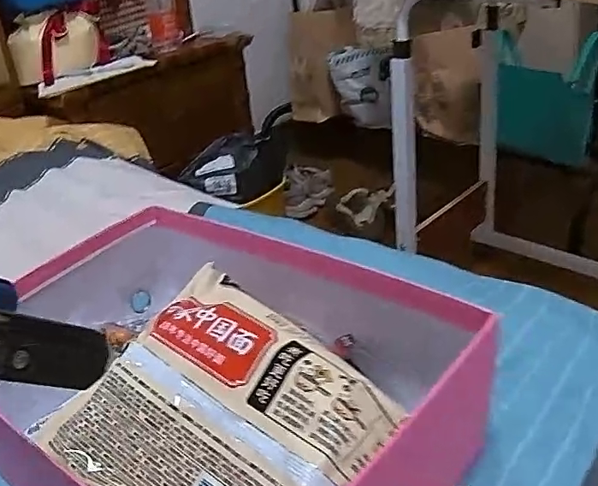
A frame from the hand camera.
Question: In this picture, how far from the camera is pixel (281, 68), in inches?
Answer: 75.6 in

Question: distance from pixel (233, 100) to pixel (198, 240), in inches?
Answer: 38.3 in

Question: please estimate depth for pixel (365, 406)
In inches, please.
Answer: 11.4 in

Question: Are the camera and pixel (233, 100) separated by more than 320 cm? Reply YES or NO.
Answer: NO

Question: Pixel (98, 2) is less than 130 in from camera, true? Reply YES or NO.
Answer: YES

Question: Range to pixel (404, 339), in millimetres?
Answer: 363 mm

